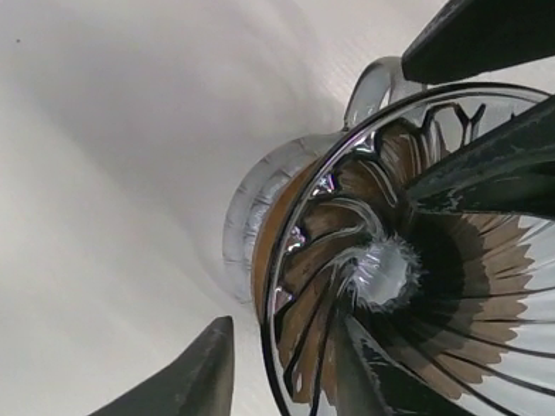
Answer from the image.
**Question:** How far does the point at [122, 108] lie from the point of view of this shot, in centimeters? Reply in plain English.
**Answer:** The z-distance from the camera to the point at [122, 108] is 27.8 centimeters.

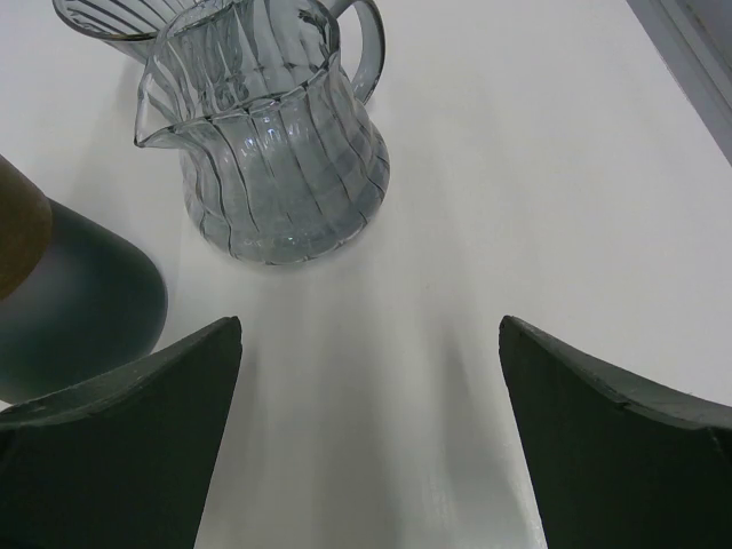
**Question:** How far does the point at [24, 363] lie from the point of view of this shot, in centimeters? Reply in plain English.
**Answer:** The z-distance from the camera to the point at [24, 363] is 17.7 centimeters.

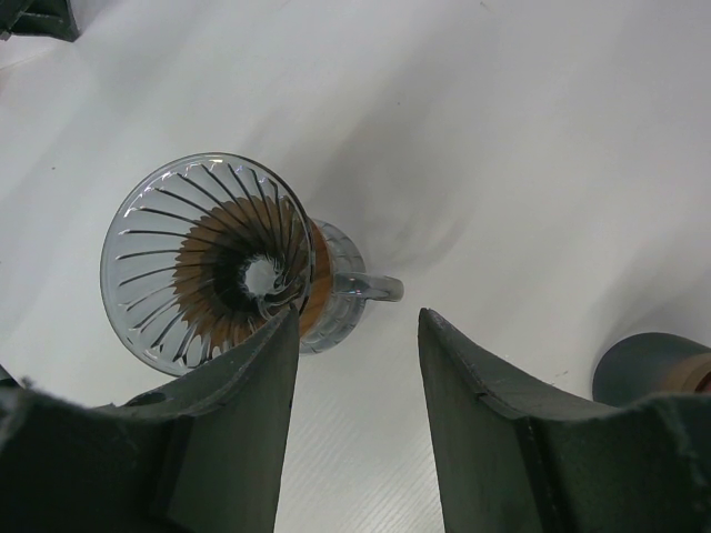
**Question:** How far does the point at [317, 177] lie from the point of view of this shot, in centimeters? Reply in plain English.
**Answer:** The z-distance from the camera to the point at [317, 177] is 37.5 centimeters.

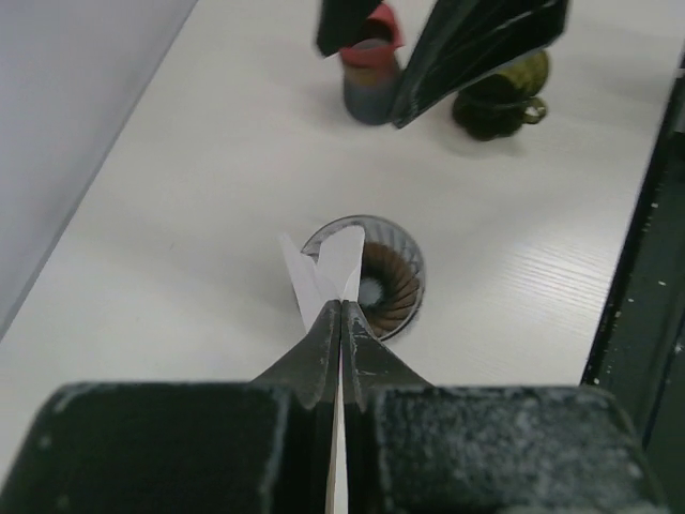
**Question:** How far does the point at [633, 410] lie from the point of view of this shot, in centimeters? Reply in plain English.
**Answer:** The z-distance from the camera to the point at [633, 410] is 42.3 centimeters.

